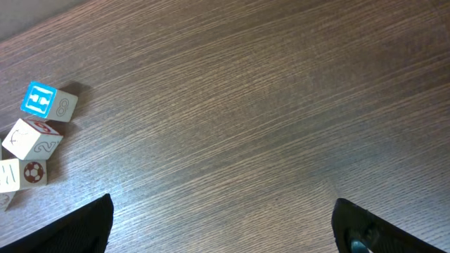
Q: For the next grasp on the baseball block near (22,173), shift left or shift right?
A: Hmm, left.
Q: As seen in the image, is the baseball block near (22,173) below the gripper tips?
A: No.
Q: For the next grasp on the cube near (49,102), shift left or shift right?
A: Hmm, left.
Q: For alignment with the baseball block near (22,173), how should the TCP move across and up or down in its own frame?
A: Move 18.9 centimeters left and 5.8 centimeters down.
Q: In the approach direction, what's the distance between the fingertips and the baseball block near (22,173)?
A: Approx. 10.2 centimeters.
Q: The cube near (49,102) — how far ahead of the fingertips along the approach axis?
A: Roughly 13.2 centimeters ahead of the tips.
